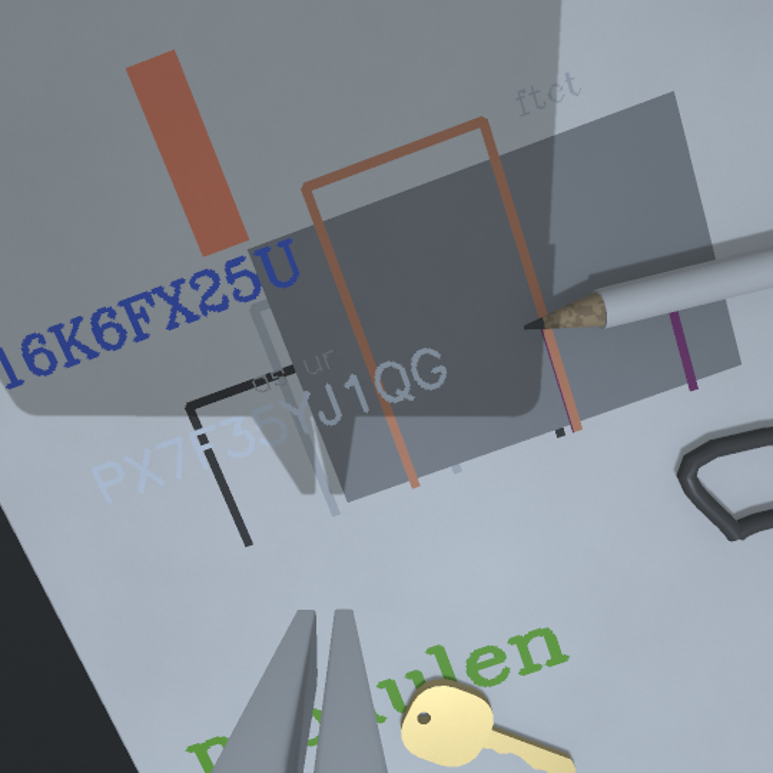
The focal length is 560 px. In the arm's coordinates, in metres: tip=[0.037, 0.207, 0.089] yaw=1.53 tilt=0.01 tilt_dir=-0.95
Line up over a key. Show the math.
Key: at (467, 729)
Going straight down, the gripper lands at: (342, 540)
Offset right in the picture: about 0.035 m
Offset up in the picture: about -0.056 m
Picture right, in the arm's axes = (cos(yaw), sin(yaw)) = (cos(1.53), sin(1.53)) = (0.041, 0.999)
Picture up, in the arm's axes = (-sin(yaw), cos(yaw)) = (-0.999, 0.041)
Move = offset right * picture right + offset up * picture up = 0.035 * (0.041, 0.999) + (-0.056) * (-0.999, 0.041) = (0.057, 0.033) m
Target = tip + move = (0.037, 0.207) + (0.057, 0.033) = (0.094, 0.240) m
Distance to move = sqrt(0.057^2 + 0.033^2) = 0.066 m
Already lined up (within 0.02 m)? 0.066 >= 0.02, so no
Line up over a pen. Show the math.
Pen: at (720, 279)
Going straight down, the gripper lands at: (342, 540)
Offset right in the picture: about 0.091 m
Offset up in the picture: about 0.071 m
Picture right, in the arm's axes = (cos(yaw), sin(yaw)) = (cos(1.53), sin(1.53)) = (0.041, 0.999)
Picture up, in the arm's axes = (-sin(yaw), cos(yaw)) = (-0.999, 0.041)
Move = offset right * picture right + offset up * picture up = 0.091 * (0.041, 0.999) + 0.071 * (-0.999, 0.041) = (-0.067, 0.094) m
Target = tip + move = (0.037, 0.207) + (-0.067, 0.094) = (-0.030, 0.301) m
Distance to move = sqrt((-0.067)^2 + 0.094^2) = 0.115 m
Already lined up (within 0.02 m)? 0.115 >= 0.02, so no
